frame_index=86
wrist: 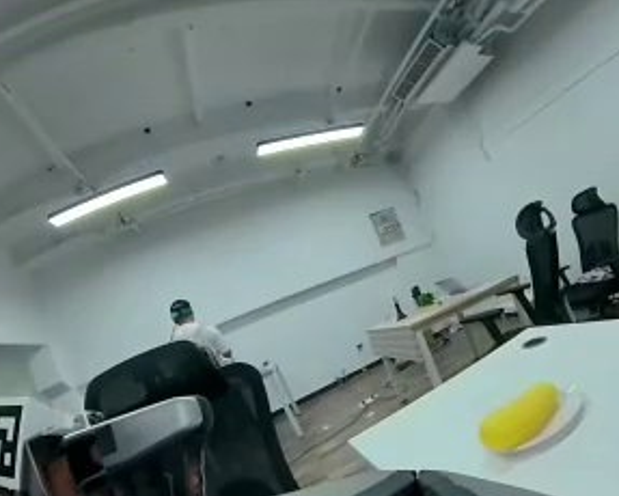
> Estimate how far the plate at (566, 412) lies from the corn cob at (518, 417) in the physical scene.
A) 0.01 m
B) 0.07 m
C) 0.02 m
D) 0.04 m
B
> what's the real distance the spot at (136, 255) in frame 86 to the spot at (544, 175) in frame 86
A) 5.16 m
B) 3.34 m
A
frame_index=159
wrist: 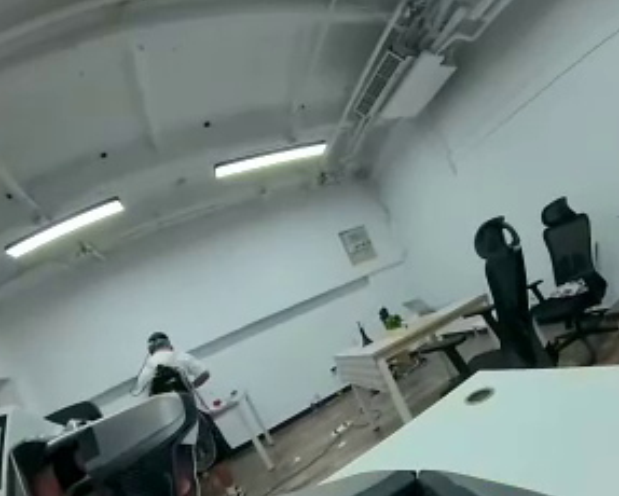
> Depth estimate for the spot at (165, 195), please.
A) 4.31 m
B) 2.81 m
A
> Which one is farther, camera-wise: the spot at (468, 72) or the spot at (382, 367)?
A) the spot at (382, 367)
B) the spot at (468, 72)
B
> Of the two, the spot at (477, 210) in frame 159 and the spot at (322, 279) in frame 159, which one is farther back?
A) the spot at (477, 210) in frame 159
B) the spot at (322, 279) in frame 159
B
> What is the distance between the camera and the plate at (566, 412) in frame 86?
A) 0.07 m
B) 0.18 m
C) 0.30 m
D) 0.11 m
C
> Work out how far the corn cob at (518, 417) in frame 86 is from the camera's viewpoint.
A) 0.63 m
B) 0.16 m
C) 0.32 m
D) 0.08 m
C
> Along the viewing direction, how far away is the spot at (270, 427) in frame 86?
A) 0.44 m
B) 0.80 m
B
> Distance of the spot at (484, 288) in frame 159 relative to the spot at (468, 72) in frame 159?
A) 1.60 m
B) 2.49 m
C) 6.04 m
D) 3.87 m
B
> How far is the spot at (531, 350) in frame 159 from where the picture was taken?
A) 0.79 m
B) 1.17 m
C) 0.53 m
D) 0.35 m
B
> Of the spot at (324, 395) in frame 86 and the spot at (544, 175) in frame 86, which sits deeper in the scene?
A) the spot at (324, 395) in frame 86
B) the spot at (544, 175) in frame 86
A
